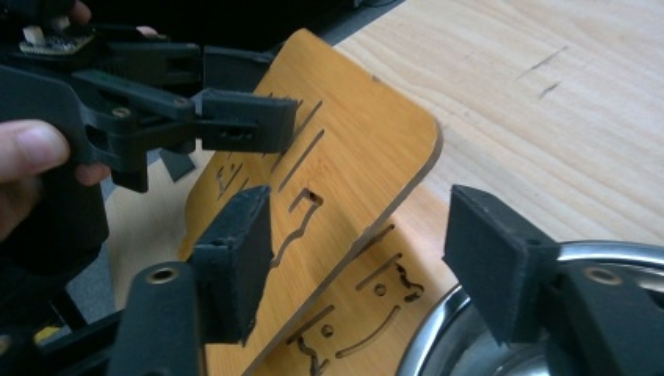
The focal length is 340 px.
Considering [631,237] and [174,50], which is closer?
[631,237]

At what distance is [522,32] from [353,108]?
0.191 meters

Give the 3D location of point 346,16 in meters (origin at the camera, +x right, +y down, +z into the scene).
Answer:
(0.071, -0.765, 1.512)

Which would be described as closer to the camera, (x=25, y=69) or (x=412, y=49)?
(x=25, y=69)

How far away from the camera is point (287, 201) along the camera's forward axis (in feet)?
0.479

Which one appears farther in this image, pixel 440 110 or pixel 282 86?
pixel 440 110

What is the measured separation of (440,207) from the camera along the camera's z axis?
178 mm

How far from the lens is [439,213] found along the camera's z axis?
176mm

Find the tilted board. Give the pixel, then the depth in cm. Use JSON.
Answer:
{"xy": [353, 149], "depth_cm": 12.7}

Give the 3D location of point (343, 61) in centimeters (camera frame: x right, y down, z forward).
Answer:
(0.6, -5.5, 14.9)

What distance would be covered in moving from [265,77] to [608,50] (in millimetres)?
217

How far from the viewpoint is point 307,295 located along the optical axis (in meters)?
0.119

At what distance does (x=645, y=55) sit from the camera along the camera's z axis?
204 mm

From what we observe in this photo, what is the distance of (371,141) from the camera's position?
12.1 cm

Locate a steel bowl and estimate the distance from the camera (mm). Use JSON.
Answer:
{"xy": [439, 345], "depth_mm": 110}

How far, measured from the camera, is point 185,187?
0.257 meters

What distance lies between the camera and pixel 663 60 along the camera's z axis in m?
0.199

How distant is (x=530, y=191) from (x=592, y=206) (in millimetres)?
27

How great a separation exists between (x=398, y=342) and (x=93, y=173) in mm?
161
